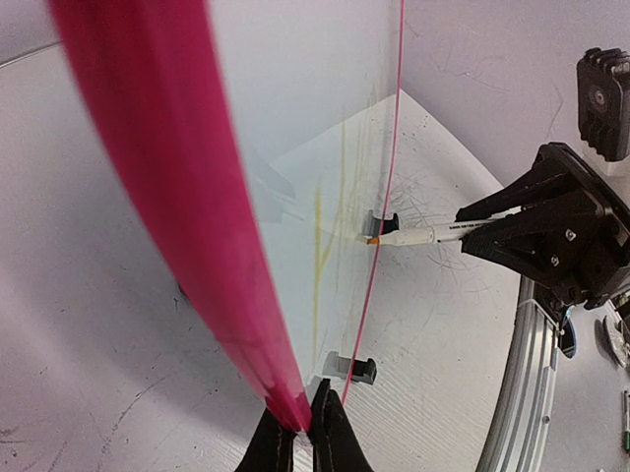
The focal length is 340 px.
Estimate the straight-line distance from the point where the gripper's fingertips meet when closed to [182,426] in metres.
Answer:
0.153

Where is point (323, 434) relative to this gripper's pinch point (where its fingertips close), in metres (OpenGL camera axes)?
(0.004, 0.003, 0.023)

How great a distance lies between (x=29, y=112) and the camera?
0.822ft

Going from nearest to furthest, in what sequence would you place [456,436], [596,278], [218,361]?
[596,278] → [218,361] → [456,436]

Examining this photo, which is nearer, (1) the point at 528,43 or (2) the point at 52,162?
(2) the point at 52,162

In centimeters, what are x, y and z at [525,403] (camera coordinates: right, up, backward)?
(27.0, -21.4, -31.4)

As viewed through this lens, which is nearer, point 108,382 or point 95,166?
point 108,382

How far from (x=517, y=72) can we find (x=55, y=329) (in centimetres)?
76.1

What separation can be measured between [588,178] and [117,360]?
32.6 cm

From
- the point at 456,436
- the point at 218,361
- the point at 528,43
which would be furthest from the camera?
the point at 528,43

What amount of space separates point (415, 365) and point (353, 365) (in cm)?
8.4

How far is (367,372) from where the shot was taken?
0.244 meters

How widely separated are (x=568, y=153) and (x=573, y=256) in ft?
0.228

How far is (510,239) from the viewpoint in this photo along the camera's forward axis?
0.557 ft

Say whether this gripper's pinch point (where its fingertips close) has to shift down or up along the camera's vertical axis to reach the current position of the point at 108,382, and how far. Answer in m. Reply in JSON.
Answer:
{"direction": "down", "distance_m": 0.051}

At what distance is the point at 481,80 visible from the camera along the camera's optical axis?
55.5cm

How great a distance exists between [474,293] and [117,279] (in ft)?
1.312

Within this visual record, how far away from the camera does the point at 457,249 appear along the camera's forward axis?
422 millimetres

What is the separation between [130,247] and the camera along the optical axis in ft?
0.789

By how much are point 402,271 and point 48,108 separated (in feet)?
1.386

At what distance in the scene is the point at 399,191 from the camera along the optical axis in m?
0.428

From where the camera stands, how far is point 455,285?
1.251ft

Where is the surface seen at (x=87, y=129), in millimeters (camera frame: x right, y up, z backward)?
(-218, 100, -274)

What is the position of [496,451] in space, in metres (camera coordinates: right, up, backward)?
(0.206, -0.240, -0.267)

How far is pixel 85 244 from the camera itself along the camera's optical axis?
0.224 meters

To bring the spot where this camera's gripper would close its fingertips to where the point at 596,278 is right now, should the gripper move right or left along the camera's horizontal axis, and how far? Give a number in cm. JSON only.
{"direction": "right", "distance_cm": 17.1}

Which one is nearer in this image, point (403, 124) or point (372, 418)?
point (372, 418)
